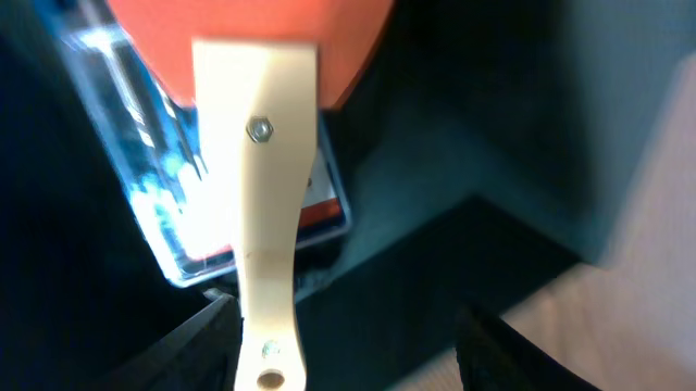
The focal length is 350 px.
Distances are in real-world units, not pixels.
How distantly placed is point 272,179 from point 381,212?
4.31 inches

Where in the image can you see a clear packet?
[164,206]

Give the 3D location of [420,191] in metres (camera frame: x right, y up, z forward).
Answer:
(0.040, 0.003, 0.205)

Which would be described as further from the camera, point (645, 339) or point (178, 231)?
point (645, 339)

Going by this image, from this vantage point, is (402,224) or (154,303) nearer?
(154,303)

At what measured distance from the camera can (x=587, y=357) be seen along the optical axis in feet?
1.170

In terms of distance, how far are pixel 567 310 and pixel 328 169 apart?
0.281 m

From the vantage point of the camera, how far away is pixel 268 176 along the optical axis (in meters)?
0.100

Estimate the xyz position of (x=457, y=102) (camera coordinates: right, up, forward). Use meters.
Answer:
(0.057, 0.051, 0.190)

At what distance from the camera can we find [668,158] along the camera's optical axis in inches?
10.70

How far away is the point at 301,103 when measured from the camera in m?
0.100

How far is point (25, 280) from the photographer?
15.3 centimetres

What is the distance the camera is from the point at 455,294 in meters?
0.162

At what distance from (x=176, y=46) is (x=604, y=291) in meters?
0.377

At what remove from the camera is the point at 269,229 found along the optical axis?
10.4 centimetres

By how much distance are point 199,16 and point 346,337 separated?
14.3 cm

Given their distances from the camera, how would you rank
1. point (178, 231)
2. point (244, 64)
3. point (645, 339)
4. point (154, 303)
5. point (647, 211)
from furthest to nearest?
point (645, 339), point (647, 211), point (154, 303), point (178, 231), point (244, 64)

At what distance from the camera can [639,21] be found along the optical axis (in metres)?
0.210
